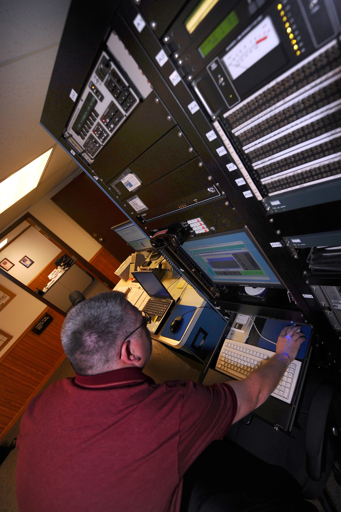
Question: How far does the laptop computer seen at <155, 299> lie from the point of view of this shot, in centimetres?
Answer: Approx. 163.3 centimetres

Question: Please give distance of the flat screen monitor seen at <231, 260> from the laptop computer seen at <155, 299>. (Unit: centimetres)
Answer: Approx. 82.2 centimetres

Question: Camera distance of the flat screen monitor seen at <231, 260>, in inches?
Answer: Approx. 36.2 inches

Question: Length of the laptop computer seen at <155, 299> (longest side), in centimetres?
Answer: Approx. 34.7 centimetres

